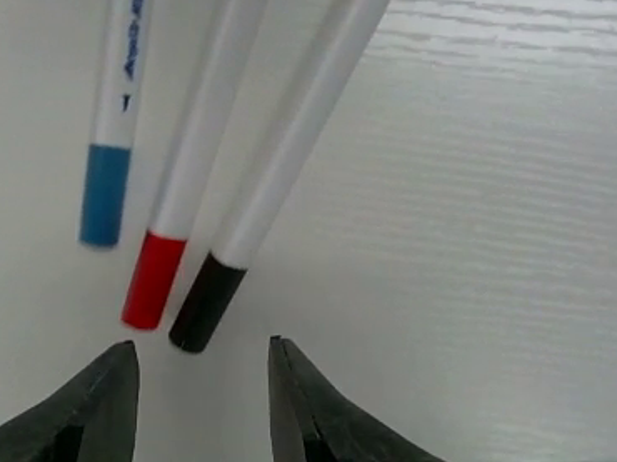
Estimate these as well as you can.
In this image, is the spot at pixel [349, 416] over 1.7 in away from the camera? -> yes
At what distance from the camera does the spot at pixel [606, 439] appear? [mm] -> 194 mm
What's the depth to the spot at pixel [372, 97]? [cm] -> 19.0 cm
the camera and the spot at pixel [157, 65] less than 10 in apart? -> yes
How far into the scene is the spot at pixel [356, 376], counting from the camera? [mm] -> 197 mm
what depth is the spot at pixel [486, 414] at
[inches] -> 7.7 in
